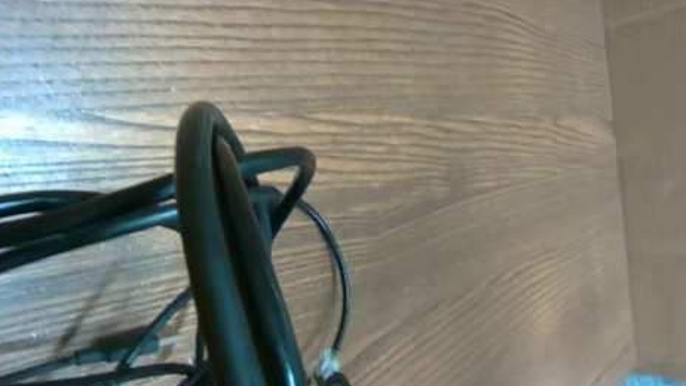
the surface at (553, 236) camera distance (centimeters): 61.8
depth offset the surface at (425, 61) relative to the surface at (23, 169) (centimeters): 23.5
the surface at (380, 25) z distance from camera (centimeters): 39.9
